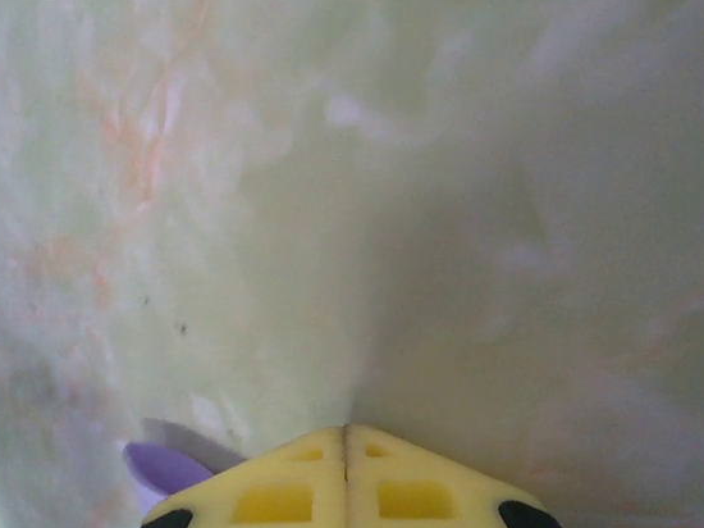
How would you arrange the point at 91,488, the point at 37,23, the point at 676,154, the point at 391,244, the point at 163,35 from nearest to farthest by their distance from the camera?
the point at 676,154 < the point at 391,244 < the point at 163,35 < the point at 37,23 < the point at 91,488

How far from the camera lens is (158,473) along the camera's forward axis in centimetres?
13.3

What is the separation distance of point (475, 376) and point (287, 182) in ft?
0.15

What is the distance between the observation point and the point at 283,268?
0.10 metres

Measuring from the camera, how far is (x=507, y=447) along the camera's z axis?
0.248ft

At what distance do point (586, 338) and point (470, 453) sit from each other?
0.03m

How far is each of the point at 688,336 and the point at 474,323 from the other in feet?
0.09

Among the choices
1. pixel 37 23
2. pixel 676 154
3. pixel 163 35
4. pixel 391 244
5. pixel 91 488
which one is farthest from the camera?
pixel 91 488

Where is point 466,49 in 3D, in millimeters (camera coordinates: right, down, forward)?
(15, -28, 65)

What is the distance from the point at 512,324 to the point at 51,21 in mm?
143

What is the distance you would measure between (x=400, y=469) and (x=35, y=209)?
0.522ft

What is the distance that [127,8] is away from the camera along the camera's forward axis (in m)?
0.11

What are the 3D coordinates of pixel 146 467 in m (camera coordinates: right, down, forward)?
(-0.057, 0.056, 0.135)

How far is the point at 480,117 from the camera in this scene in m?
0.07

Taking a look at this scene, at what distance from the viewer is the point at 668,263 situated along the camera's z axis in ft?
0.19

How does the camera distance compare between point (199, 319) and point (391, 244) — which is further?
point (199, 319)

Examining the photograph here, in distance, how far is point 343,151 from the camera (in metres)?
0.08

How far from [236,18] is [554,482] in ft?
0.30

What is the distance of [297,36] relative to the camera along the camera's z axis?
0.08 m

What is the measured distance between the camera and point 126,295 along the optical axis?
0.461 ft

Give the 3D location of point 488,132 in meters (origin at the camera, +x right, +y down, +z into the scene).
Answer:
(0.018, -0.017, 0.066)

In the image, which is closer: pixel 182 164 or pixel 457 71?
pixel 457 71

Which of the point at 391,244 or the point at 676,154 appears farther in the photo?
the point at 391,244
